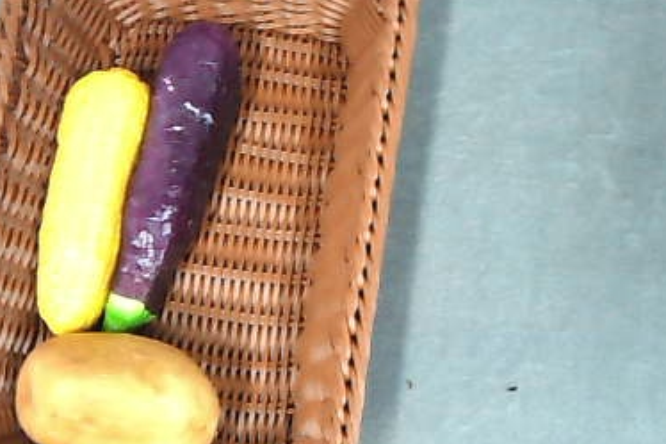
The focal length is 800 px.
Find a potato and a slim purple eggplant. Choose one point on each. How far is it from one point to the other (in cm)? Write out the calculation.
Potato: pixel (116, 400), depth ≈ 34.9 cm
Slim purple eggplant: pixel (196, 97), depth ≈ 38.3 cm
Difference across the image ≈ 14.5 cm
Depth difference = 38.3 - 34.9 = 3.4 cm
Straight-line distance = sqrt(difference across the image^2 + depth difference^2) = sqrt(14.5^2 + 3.4^2) = 14.9 cm
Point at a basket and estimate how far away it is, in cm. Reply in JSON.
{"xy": [271, 305], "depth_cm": 41.6}
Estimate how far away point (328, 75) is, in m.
0.433
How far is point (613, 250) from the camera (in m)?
0.429
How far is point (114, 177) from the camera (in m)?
0.383
